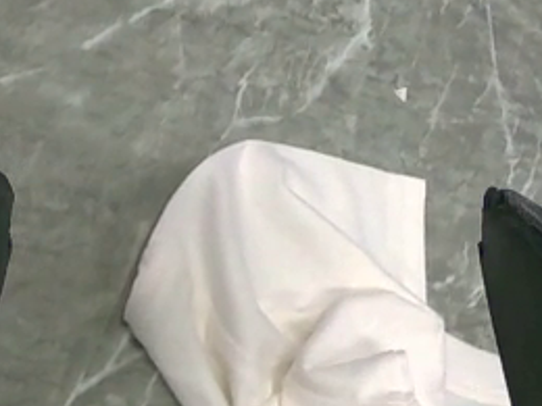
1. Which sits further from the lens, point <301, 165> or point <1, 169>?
Looks like point <301, 165>.
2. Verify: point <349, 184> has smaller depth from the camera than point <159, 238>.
nope
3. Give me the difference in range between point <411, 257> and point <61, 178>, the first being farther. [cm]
Close to 10.0 cm.
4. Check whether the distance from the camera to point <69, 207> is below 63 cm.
yep
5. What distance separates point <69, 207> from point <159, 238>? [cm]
The distance is about 4.1 cm.
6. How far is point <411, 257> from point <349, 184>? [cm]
Roughly 5.4 cm.
